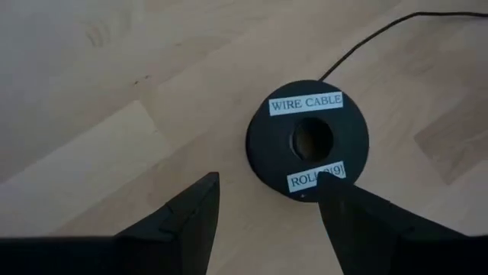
> Tell me the distance from the camera to the small black spool @ (x=309, y=104).
A. 13.6 centimetres
B. 26.0 centimetres
C. 7.1 centimetres
A
> How far must the arm move sideways so the gripper is aligned with the small black spool @ (x=309, y=104)?
A. right: 2.5 centimetres
B. left: 2.5 centimetres
A
> Do the fingers need to come up or go down in the wrist cam's view to aim at the small black spool @ (x=309, y=104)?
A. up
B. down
A
